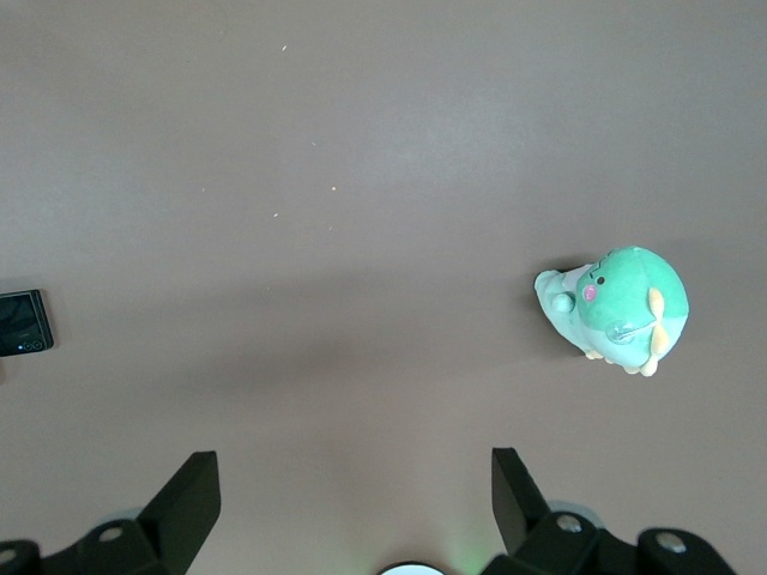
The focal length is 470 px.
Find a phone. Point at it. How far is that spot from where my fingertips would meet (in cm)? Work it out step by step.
Where the fingertips would meet: pixel (355, 458), depth: about 16.4 cm
Phone: pixel (24, 325), depth: about 61.4 cm
Forward = object depth - fingertip depth = 61.4 - 16.4 = 45.0 cm
Right of the fingertips: about -47.3 cm
Down from the fingertips: about -1.2 cm
Straight-line distance = sqrt(forward^2 + right^2 + down^2) = sqrt(45.0^2 + (-47.3)^2 + (-1.2)^2) = 65.3 cm
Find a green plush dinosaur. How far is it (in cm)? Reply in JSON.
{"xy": [617, 309], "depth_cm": 45.2}
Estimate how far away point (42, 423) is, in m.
0.657
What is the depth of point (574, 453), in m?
0.666
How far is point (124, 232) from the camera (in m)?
0.606
